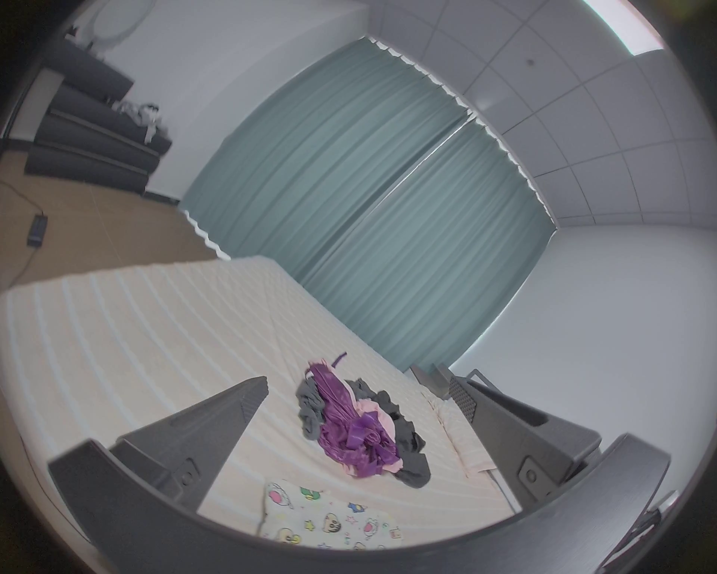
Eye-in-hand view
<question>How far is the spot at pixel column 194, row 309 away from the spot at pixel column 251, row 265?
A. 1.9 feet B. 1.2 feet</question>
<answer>A</answer>
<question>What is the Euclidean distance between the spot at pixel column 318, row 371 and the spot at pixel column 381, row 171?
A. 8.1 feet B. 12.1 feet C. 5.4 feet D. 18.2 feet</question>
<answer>C</answer>
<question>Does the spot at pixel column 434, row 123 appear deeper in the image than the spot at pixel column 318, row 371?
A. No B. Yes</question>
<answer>B</answer>
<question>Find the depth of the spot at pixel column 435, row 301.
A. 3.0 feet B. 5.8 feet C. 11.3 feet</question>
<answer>B</answer>
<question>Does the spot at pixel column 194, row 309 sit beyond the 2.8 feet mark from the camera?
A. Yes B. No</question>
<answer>B</answer>
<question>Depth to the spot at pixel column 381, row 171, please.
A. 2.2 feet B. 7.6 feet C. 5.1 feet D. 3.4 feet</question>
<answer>C</answer>
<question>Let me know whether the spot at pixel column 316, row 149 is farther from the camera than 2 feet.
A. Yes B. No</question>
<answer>A</answer>
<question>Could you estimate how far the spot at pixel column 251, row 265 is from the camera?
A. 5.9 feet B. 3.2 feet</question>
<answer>B</answer>
